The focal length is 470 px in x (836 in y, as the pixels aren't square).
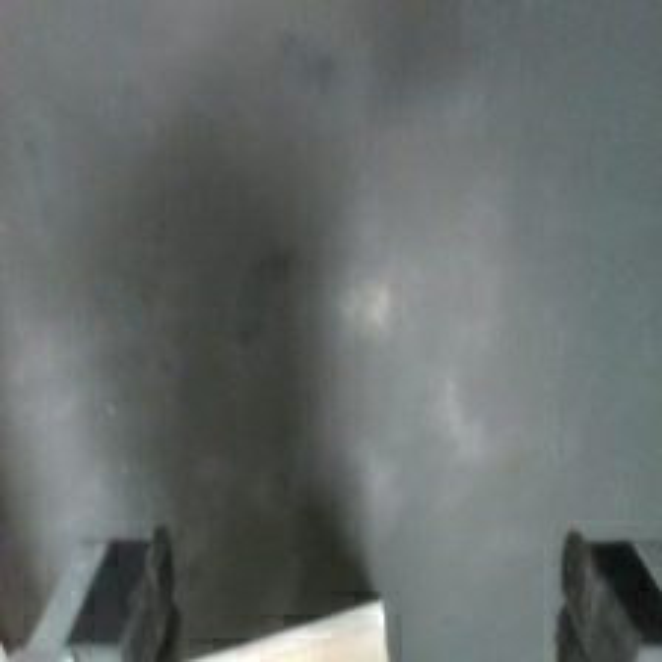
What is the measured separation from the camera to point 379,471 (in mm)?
146

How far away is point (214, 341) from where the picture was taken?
126 millimetres

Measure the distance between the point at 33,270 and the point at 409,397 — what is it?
101 mm

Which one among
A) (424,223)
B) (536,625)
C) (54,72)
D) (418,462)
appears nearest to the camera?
(54,72)

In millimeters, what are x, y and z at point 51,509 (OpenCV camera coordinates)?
(-82, 30, 135)

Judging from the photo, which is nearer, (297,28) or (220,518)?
(297,28)

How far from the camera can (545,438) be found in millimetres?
151

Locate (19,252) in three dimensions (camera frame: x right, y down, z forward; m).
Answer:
(-0.076, -0.010, 0.113)

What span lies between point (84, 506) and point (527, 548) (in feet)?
0.471

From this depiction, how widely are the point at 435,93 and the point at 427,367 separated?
0.148 feet

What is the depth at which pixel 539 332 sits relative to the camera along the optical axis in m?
0.138

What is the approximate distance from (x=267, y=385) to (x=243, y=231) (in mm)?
27

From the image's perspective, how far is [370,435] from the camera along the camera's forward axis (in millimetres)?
142

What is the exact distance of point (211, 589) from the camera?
0.151m

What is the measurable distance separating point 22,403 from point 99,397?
20 mm

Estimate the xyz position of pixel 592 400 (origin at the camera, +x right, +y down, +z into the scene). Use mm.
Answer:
(81, 13, 149)

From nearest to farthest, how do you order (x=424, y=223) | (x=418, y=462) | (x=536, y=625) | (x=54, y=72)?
(x=54, y=72), (x=424, y=223), (x=418, y=462), (x=536, y=625)

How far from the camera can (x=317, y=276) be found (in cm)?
12.4

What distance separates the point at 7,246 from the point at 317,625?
111 mm

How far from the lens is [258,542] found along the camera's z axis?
0.148m

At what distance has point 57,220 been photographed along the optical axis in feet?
0.367

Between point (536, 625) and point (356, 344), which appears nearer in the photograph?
point (356, 344)

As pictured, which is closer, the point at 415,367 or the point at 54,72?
the point at 54,72
